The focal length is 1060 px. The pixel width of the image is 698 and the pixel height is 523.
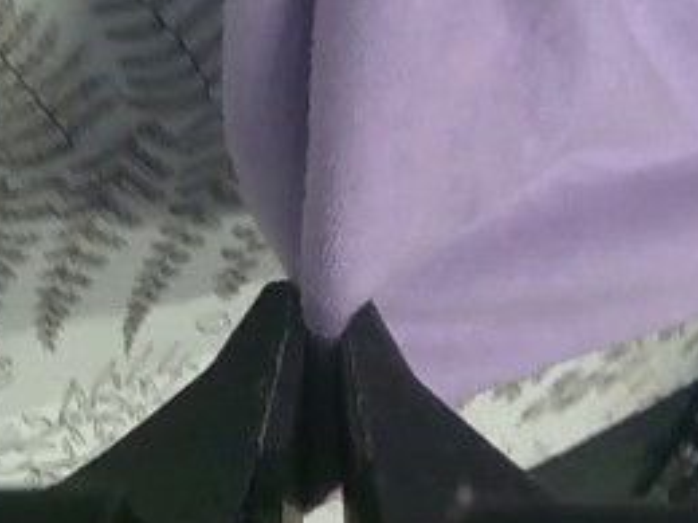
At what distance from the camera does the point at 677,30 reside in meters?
0.21

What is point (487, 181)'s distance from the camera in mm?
180

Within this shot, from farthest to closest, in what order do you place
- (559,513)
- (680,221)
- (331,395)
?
(680,221)
(331,395)
(559,513)

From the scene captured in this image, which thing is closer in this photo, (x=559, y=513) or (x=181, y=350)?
(x=559, y=513)

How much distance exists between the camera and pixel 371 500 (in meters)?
0.08

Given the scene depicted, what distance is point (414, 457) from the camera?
0.282 ft

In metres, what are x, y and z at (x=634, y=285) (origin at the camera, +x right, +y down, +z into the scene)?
(0.061, 0.005, 0.229)

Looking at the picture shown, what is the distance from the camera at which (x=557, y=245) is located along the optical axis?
208mm

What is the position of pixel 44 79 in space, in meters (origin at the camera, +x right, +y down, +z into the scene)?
(-0.043, -0.026, 0.148)

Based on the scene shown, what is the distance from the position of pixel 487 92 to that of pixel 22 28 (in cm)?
7.1

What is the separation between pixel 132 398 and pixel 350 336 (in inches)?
4.04

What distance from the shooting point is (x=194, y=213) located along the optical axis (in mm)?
188

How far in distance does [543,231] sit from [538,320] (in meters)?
0.02

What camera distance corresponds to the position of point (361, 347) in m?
0.12

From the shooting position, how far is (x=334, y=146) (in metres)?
0.14

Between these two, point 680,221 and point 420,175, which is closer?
point 420,175

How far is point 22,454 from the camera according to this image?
0.20 metres

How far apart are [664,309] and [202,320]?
10.6 cm

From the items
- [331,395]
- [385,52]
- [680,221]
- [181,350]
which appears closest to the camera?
[331,395]

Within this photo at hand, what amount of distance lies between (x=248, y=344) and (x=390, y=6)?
0.05m

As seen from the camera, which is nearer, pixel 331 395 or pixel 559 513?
pixel 559 513

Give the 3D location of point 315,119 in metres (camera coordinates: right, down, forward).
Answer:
(-0.005, -0.019, 0.142)

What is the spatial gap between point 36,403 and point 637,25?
0.13 meters
